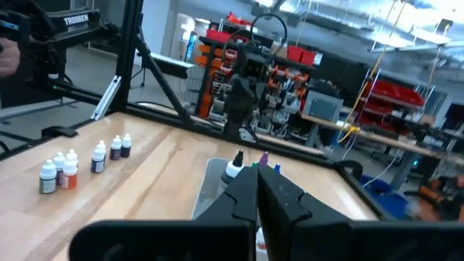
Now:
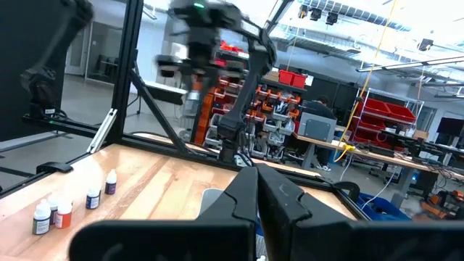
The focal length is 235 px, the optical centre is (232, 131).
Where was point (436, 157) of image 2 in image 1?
[441, 143]
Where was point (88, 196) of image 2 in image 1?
[93, 160]
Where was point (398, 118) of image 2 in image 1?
[406, 102]
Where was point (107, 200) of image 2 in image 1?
[112, 165]
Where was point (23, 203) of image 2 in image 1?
[29, 163]
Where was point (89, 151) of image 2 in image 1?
[93, 117]
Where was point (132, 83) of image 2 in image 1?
[137, 50]
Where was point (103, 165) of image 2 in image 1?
[107, 132]
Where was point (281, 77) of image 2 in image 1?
[290, 54]
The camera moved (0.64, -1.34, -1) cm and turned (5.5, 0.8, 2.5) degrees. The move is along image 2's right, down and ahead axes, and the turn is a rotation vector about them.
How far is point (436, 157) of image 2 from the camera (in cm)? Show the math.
Same point in image 1: (441, 143)
Lens distortion: small
With the camera's turn undone = (441, 143) rotated by (-5.5, -0.8, -2.5) degrees = (438, 156)
Parallax in x = 438 - 436 = 2 px, too small to triangulate
Depth by eye ≈ 313.2 cm
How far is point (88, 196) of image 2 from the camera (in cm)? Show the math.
Same point in image 1: (93, 160)
Lens distortion: small
With the camera's turn undone = (93, 160) rotated by (-5.5, -0.8, -2.5) degrees = (88, 190)
Parallax in y = 190 - 196 = -6 px, too small to triangulate
Depth by eye ≈ 39.6 cm
